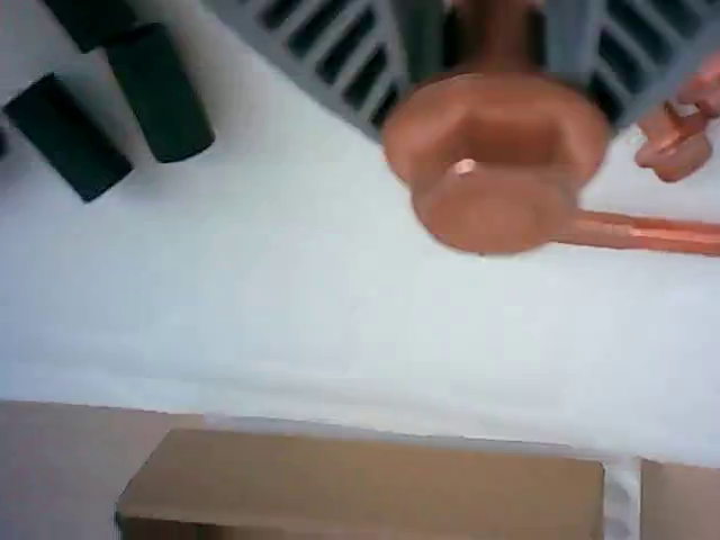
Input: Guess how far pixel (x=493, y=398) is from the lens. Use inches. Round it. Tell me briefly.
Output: Roughly 8 inches from the viewpoint.
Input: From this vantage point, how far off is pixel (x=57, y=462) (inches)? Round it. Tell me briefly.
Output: The camera is 8 inches from pixel (x=57, y=462).
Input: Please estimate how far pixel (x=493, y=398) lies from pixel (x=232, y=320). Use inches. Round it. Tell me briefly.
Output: Around 4 inches.
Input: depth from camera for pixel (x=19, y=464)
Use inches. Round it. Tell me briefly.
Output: Roughly 8 inches from the viewpoint.
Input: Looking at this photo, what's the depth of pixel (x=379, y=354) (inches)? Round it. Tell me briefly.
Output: Roughly 8 inches.
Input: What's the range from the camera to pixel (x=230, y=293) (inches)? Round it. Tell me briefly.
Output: It's roughly 8 inches from the lens.
